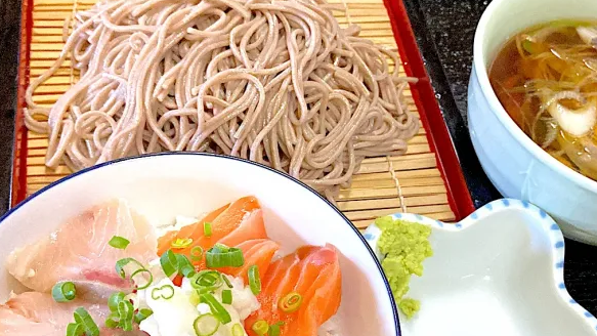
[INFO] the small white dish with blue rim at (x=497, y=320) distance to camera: 30.2 cm
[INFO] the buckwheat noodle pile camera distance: 33.4 cm
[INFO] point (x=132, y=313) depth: 23.2 cm
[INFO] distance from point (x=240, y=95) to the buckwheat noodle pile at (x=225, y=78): 1.0 cm
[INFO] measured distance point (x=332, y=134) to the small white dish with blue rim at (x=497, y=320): 11.1 cm
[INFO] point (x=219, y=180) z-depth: 27.7 cm
